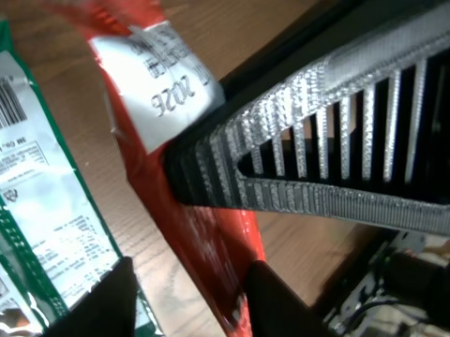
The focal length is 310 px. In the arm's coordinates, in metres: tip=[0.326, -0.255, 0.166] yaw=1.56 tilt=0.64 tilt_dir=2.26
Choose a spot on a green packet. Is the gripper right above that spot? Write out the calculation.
Green packet: at (7, 251)
Spot straight below the gripper: (193, 276)
Error right in the image ~ -0.057 m
Error up in the image ~ -0.030 m (as if seen from straight overhead; perspective puts the point's pixel above the landing spot)
Image right, in the arm's axes = (cos(yaw), sin(yaw)) = (cos(1.56), sin(1.56)) = (0.011, 1.000)
Image up, in the arm's axes = (-sin(yaw), cos(yaw)) = (-1.000, 0.011)
Move = error right * image right + error up * image up = -0.057 * (0.011, 1.000) + (-0.030) * (-1.000, 0.011) = (0.029, -0.057) m
Target = tip + move = (0.326, -0.255) + (0.029, -0.057) = (0.355, -0.312) m
Distance to move = sqrt(0.029**2 + (-0.057)**2) = 0.064 m
Lined up (within 0.02 m)? 0.064 >= 0.02, so no
